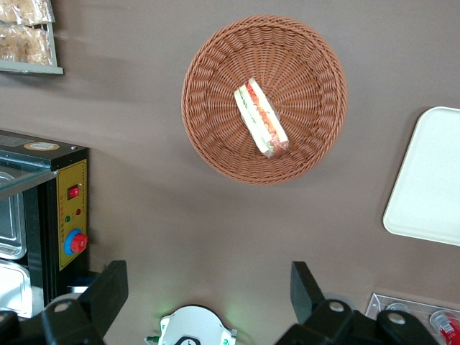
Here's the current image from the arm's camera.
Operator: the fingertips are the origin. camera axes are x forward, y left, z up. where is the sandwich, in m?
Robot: (0.301, -0.062, 0.148)
